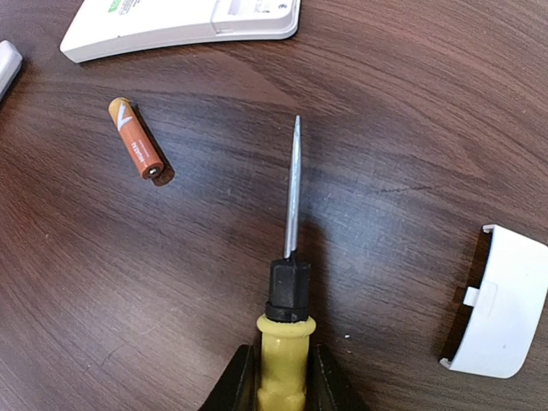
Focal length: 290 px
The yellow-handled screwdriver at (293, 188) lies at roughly 0.098 m from the camera.
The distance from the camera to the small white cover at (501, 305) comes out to 0.079 m.
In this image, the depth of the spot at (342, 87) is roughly 0.109 m.
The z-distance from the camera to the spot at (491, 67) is 0.102 m.
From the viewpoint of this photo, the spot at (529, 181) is 0.092 m away.
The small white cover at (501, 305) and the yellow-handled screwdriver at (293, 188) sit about 0.088 m from each other.
